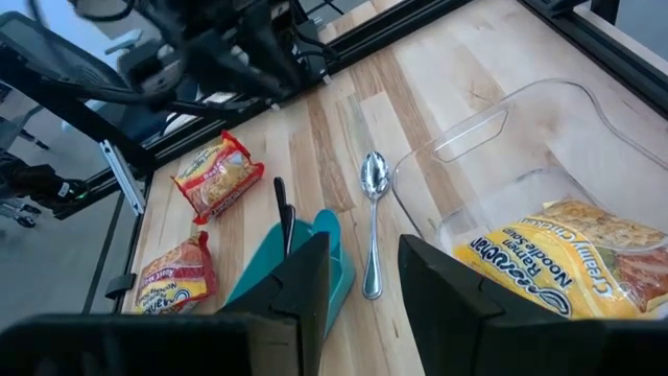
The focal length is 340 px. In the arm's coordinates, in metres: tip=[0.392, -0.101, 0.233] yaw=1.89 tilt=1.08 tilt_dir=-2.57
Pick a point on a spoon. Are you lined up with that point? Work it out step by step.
Spoon: at (373, 226)
Spot straight below the gripper: (468, 372)
Gap right in the picture ~ -0.073 m
Gap up in the picture ~ 0.160 m
Picture right, in the arm's axes = (cos(yaw), sin(yaw)) = (cos(1.89), sin(1.89)) = (-0.314, 0.949)
Picture up, in the arm's axes = (-sin(yaw), cos(yaw)) = (-0.949, -0.314)
Move = gap right * picture right + gap up * picture up = -0.073 * (-0.314, 0.949) + 0.160 * (-0.949, -0.314) = (-0.129, -0.120) m
Target = tip + move = (0.392, -0.101) + (-0.129, -0.120) = (0.263, -0.221) m
Length of the move = sqrt((-0.129)**2 + (-0.120)**2) = 0.176 m
Lined up (within 0.02 m)? 0.176 >= 0.02, so no
